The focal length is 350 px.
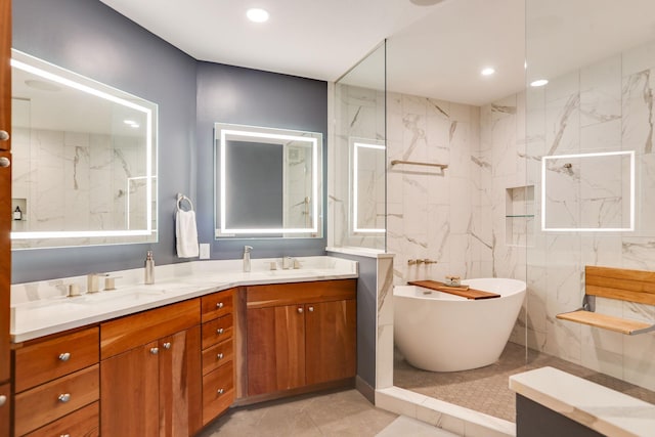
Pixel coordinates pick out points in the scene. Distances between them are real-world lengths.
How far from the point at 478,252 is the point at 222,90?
320 centimetres

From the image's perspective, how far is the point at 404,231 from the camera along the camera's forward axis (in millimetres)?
3703

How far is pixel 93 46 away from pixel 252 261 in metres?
1.79

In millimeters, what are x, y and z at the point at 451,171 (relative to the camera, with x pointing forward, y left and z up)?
(3992, -1415, 536)

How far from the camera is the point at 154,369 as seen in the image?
175 cm

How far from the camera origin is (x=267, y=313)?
245cm

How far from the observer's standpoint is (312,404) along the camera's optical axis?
2.49 metres

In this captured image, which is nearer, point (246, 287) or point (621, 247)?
point (621, 247)

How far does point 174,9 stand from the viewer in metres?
2.15

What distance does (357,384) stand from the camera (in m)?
2.70

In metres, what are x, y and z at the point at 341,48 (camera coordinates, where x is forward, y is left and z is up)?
(2.64, -0.10, 1.28)

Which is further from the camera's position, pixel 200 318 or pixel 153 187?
pixel 153 187

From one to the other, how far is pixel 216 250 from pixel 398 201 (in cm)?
191

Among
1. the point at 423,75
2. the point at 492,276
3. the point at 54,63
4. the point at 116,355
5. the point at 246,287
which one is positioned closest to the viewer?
the point at 116,355

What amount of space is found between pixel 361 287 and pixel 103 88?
2142 mm

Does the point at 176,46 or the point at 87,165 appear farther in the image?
the point at 176,46

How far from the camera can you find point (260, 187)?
2980 millimetres

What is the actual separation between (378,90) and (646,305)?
2.13 metres

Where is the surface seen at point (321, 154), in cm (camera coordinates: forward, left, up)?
(320, 5, 59)

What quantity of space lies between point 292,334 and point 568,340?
1.72m

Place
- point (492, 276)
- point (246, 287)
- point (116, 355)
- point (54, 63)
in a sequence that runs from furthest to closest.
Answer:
point (492, 276)
point (246, 287)
point (54, 63)
point (116, 355)

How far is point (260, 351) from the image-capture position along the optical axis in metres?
2.43

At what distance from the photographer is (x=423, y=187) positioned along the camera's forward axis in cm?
382
